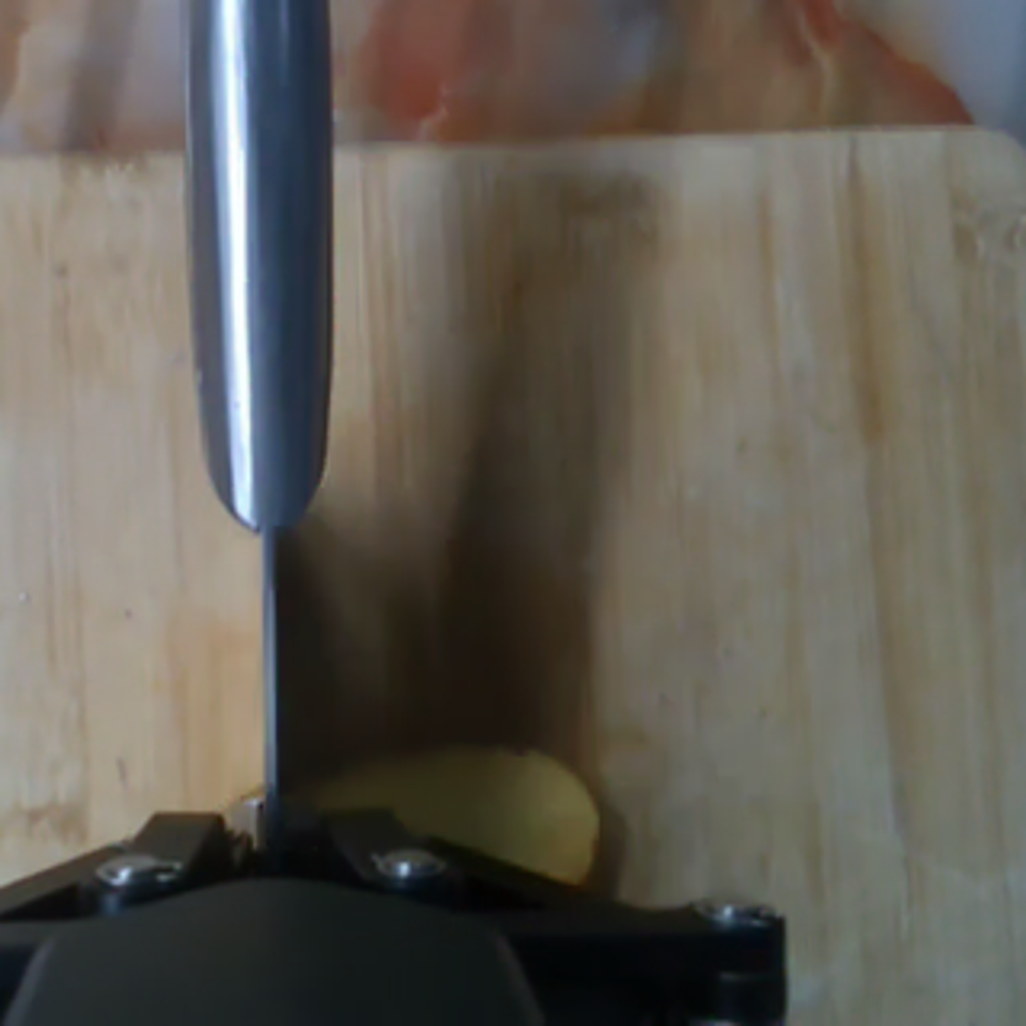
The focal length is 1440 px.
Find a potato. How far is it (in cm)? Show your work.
Location: (488, 799)
Edges: (371, 764), (598, 831)
Size in the image = √((598 − 371)² + (831 − 764)²) = 237 px
True size ≈ 4.5 cm
Depth = focal length × true size / size in the image = 1440 × 4.5 / 237 = 27.3 cm
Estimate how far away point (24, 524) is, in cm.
27.7
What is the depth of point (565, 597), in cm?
28.3
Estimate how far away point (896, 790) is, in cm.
28.4
